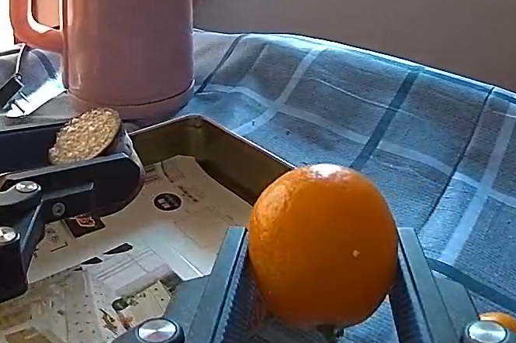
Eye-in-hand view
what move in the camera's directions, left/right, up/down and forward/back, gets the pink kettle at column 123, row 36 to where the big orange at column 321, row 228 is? 17.8 centimetres to the right, 9.8 centimetres down, 31.1 centimetres back
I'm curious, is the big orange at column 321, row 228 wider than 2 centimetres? yes
